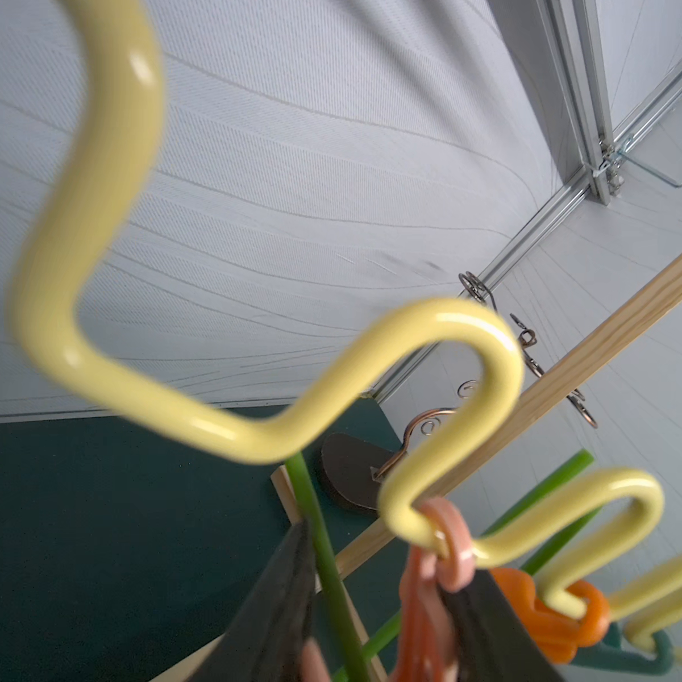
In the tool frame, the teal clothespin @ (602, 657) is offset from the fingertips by 2.2 inches to the right, 1.0 inches down and 0.4 inches back.
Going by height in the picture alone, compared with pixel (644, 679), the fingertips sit higher.
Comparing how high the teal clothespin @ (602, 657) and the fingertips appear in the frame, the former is lower.
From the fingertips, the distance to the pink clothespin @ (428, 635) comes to 0.9 inches.
